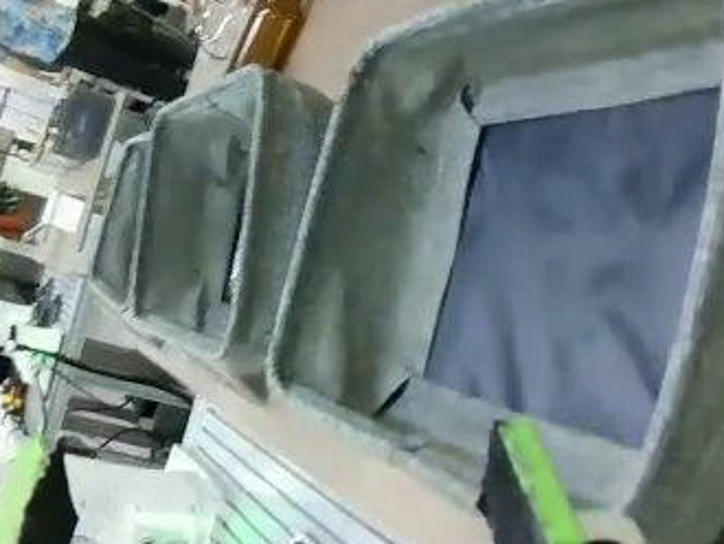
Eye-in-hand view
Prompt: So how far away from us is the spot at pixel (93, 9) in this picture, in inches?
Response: 195.0 inches.

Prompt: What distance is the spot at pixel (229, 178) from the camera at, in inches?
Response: 31.9 inches.

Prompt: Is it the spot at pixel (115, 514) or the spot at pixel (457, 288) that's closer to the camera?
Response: The spot at pixel (457, 288).

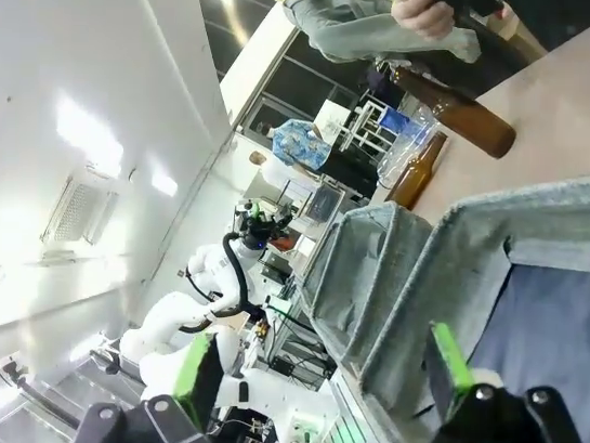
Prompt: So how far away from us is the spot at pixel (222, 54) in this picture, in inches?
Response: 203.4 inches.

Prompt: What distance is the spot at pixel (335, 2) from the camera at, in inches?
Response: 43.0 inches.

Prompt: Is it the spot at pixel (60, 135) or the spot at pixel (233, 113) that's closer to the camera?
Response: The spot at pixel (60, 135).

